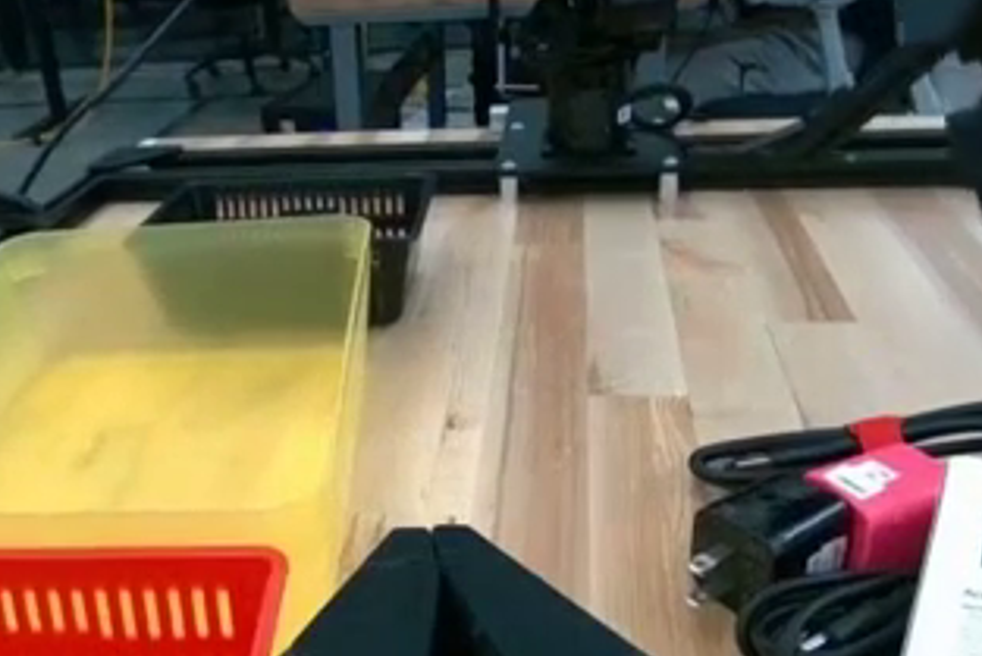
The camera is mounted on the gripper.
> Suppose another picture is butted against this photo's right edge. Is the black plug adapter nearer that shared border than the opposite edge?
Yes.
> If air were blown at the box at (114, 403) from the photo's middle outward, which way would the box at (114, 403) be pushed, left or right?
Left.
